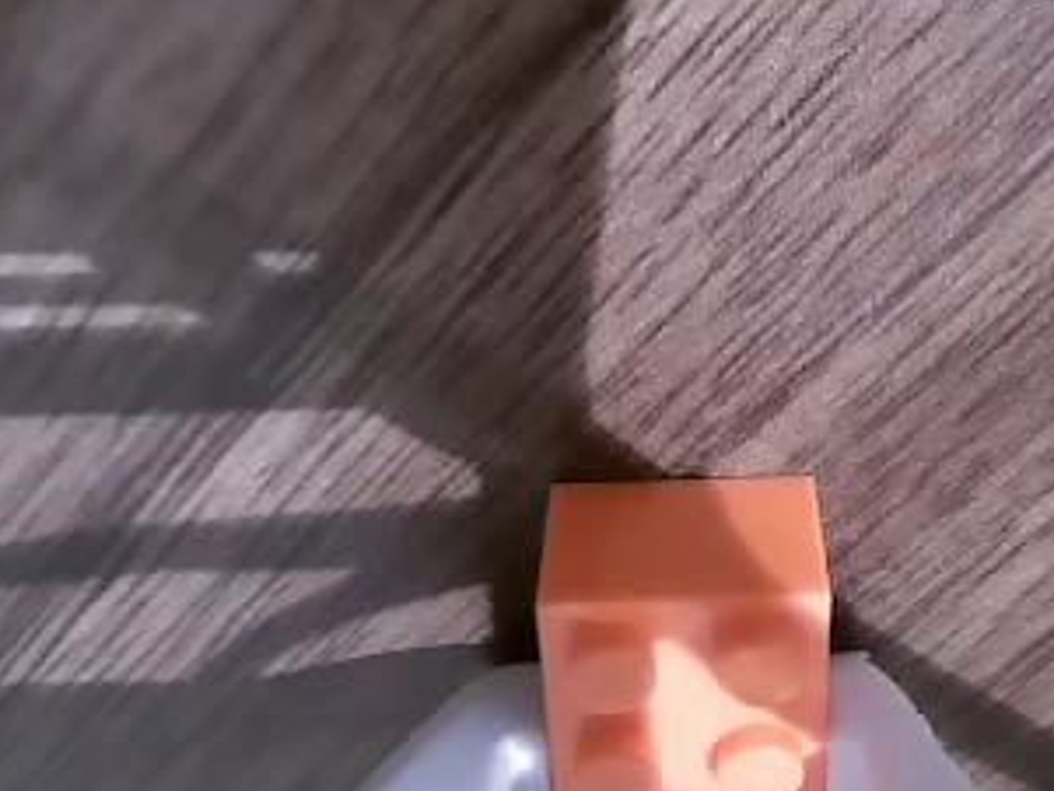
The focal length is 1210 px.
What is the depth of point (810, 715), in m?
0.079
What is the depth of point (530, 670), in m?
0.087
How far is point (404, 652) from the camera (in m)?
0.089
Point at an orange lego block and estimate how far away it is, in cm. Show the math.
Pixel: (688, 586)
Endpoints: (551, 732), (827, 724)
Span in the image = √((827 − 551)² + (732 − 724)²) = 276 px
Actual span ≈ 1.8 cm
Distance = focal length × actual span / span in the image = 1210 × 1.8 / 276 = 7.9 cm
